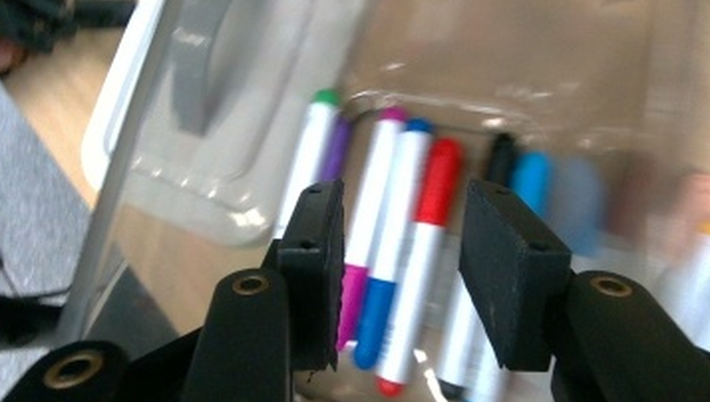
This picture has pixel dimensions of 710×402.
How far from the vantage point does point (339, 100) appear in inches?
9.49

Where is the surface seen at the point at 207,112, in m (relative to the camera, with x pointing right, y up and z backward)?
(-0.096, 0.058, -0.283)

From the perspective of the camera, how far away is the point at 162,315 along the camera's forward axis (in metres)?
0.28

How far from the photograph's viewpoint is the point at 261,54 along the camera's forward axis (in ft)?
0.91

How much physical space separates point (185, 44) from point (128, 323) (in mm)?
184

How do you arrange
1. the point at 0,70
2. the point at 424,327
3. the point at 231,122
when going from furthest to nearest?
the point at 0,70
the point at 231,122
the point at 424,327

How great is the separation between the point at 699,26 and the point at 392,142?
16.9 cm

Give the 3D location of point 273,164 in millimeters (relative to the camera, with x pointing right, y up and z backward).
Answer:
(-50, 23, -267)

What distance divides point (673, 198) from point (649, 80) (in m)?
0.06

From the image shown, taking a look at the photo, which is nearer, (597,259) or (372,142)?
(597,259)

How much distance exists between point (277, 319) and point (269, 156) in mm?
214

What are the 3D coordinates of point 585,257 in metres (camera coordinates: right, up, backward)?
(0.118, -0.029, -0.218)

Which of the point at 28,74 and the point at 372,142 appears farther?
the point at 28,74

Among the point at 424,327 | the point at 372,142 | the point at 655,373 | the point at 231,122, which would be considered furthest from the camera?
the point at 231,122

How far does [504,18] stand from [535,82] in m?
0.04

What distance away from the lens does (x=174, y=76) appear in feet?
0.86

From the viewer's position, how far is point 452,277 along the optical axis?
233 mm

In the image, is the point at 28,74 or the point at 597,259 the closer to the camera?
the point at 597,259

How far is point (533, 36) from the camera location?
24.2cm

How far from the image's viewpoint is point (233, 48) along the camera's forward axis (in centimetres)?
28.3

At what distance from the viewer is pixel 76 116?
327mm

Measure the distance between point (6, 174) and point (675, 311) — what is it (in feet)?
4.91

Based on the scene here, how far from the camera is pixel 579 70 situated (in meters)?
0.23
